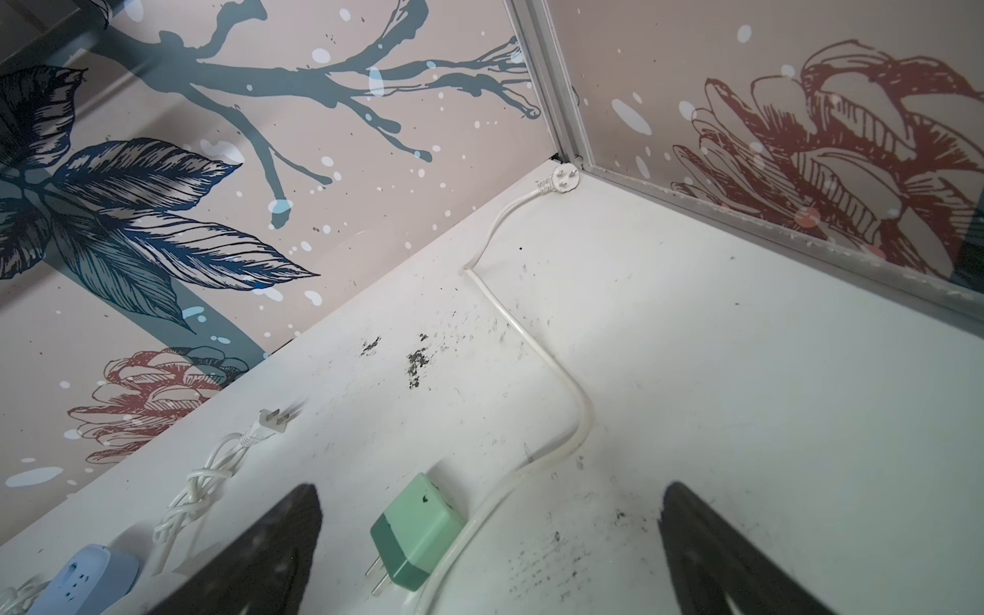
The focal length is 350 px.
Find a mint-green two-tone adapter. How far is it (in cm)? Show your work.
Pixel: (418, 526)
Endpoints: (378, 518), (436, 565)
Apparent size = √((436 - 378)² + (565 - 518)²) = 75 px
Physical size ≈ 4.5 cm
Depth = focal length · physical size / apparent size = 350 · 4.5 / 75 = 21.0 cm
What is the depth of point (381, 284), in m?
0.509
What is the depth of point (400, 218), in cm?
53.1
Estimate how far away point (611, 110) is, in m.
0.426
